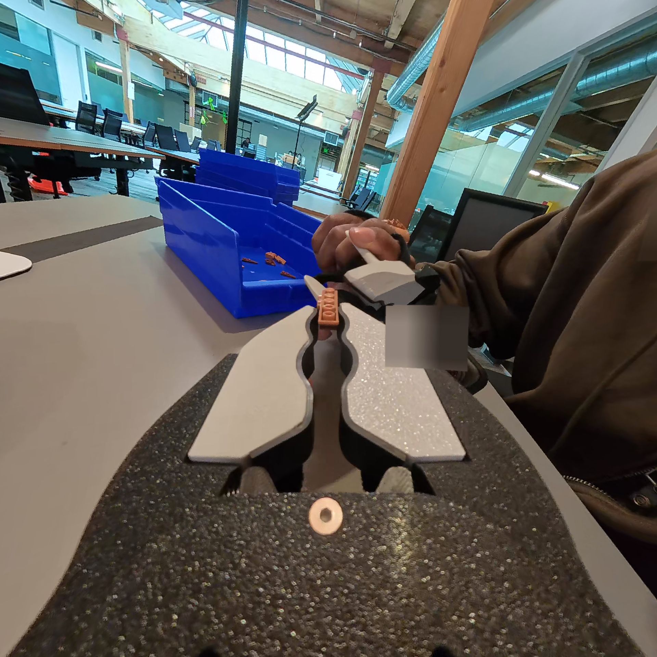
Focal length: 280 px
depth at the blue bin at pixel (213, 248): 322 mm
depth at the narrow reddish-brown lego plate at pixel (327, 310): 126 mm
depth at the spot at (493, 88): 3298 mm
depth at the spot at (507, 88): 3132 mm
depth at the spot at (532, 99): 3221 mm
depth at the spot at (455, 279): 393 mm
